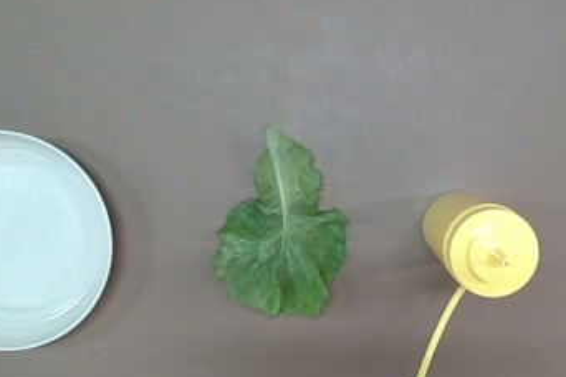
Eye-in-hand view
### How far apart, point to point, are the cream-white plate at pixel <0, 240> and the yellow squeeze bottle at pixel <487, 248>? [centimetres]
about 44.5 cm

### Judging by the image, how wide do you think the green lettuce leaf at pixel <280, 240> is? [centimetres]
about 11.0 cm

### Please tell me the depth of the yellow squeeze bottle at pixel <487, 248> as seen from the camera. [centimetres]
about 42.1 cm

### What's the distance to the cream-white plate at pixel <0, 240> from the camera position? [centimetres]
about 58.5 cm

